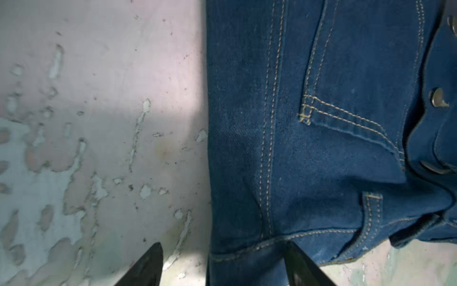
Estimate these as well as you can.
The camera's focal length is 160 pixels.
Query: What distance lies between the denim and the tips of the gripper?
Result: 9.5 cm
